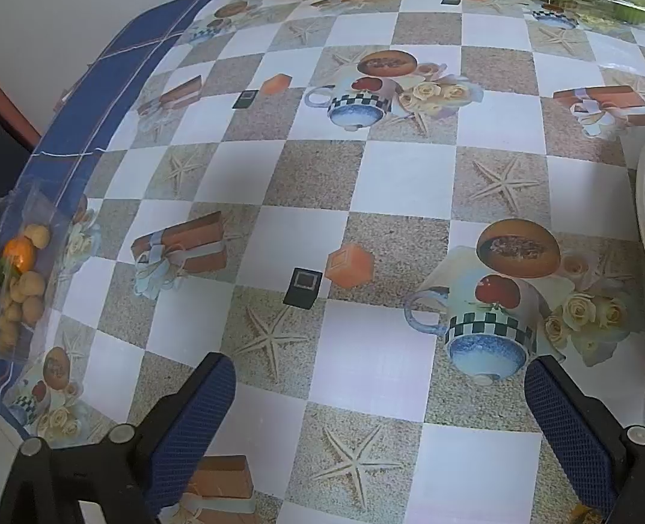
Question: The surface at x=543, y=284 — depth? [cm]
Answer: 18.7cm

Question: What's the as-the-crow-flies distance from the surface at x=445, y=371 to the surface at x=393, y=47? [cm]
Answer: 28.4cm

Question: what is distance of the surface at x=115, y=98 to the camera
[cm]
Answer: 42.2cm

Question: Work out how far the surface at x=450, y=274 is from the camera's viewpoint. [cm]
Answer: 20.7cm

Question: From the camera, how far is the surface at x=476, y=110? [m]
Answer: 0.246m

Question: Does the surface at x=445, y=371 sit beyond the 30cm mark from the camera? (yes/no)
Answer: no

